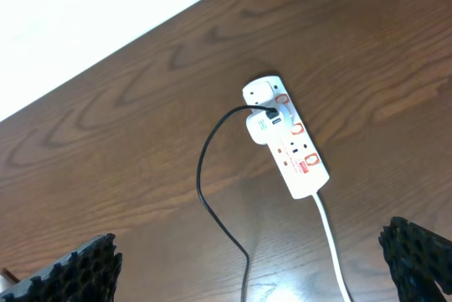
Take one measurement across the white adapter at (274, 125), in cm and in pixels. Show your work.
Physical size ≈ 20.6 cm
Endpoints: (252, 81), (310, 194)
Size in the image = √((310 - 252)² + (194 - 81)²) = 127 px
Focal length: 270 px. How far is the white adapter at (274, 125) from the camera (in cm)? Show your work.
Depth = focal length · physical size / size in the image = 270 · 20.6 / 127 = 43.8 cm
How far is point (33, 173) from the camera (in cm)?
59.1
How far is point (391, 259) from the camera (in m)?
0.089
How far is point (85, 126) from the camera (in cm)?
56.7
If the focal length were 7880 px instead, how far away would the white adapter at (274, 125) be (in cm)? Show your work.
Depth = focal length · physical size / size in the image = 7880 · 20.6 / 127 = 1278.2 cm
